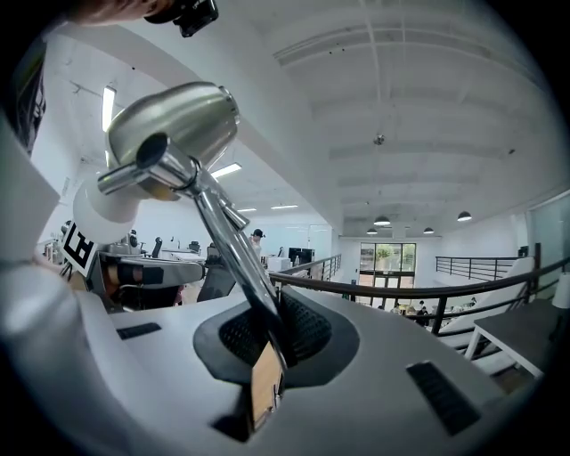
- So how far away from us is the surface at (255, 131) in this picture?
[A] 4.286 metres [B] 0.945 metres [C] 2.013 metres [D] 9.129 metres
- B
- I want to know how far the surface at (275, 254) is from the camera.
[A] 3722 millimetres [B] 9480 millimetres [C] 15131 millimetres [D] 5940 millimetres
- D
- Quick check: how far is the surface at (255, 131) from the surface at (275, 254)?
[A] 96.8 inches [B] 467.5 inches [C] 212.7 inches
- C
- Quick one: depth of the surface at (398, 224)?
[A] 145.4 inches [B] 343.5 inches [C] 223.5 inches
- C
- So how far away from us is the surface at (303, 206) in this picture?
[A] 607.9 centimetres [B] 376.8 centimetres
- A
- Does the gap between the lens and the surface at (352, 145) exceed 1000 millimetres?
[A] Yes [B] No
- A
